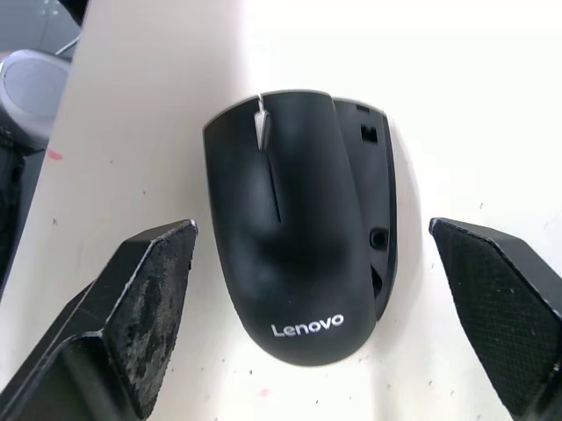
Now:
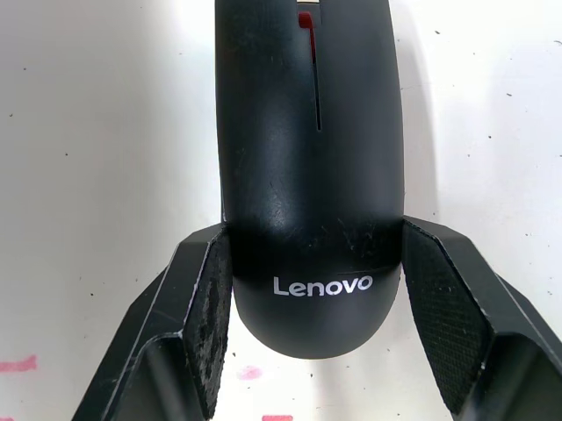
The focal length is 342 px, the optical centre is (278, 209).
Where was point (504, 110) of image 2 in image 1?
[510, 182]
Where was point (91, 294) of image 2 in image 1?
hidden
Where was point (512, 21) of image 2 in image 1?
[513, 114]
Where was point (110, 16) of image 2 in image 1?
[202, 96]
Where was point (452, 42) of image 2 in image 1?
[463, 127]
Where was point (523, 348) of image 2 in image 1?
on the gripper
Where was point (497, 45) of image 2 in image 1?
[501, 131]
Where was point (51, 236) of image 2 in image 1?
hidden
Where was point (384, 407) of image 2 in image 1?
out of view
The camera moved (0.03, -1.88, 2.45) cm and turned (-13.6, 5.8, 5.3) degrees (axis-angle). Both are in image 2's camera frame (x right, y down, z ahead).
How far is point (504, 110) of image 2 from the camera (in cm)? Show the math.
Same point in image 1: (510, 182)
Lens distortion: too large to triangulate
Depth ≈ 12.0 cm
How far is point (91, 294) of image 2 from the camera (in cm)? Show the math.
Same point in image 1: hidden, so can't triangulate
Depth ≈ 11.8 cm
